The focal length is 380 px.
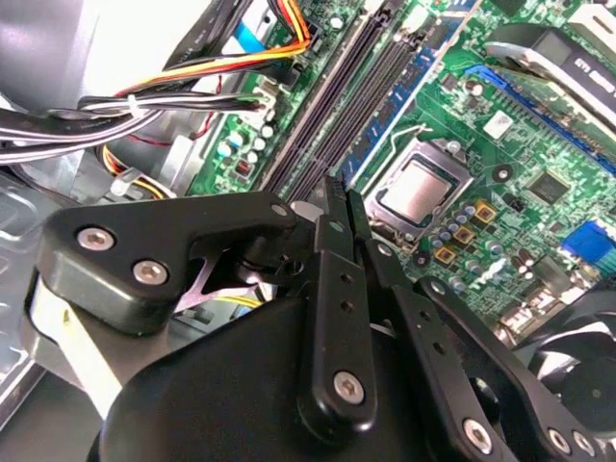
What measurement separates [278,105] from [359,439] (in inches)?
7.16

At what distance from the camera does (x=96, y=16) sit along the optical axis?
8.27 inches

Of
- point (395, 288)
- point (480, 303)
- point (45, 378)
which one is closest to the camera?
point (395, 288)

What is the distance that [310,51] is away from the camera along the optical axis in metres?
0.20

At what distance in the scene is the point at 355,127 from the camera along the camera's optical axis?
216 mm

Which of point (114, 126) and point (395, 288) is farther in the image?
point (114, 126)

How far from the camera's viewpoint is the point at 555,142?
0.22 metres

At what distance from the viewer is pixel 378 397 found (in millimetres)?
75

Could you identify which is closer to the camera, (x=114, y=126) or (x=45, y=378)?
(x=114, y=126)

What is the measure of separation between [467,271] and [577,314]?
2.73 inches

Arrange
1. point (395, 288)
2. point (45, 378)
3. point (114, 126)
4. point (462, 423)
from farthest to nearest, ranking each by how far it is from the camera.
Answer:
1. point (45, 378)
2. point (114, 126)
3. point (395, 288)
4. point (462, 423)

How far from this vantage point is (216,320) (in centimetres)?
30.9

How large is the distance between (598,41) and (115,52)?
0.834ft

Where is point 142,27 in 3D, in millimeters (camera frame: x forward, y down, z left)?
(211, -112, 92)

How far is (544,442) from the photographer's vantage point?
0.08 metres

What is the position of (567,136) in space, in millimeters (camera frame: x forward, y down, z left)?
(204, -49, -141)

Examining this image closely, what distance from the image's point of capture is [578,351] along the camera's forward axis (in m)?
0.20

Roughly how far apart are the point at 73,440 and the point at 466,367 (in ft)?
0.69

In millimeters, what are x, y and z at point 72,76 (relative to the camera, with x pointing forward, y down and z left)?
(226, -91, 141)

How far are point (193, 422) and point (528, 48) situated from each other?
155mm

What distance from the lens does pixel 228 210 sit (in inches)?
4.12

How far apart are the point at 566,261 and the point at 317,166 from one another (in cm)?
17.9

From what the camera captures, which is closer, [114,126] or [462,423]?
[462,423]
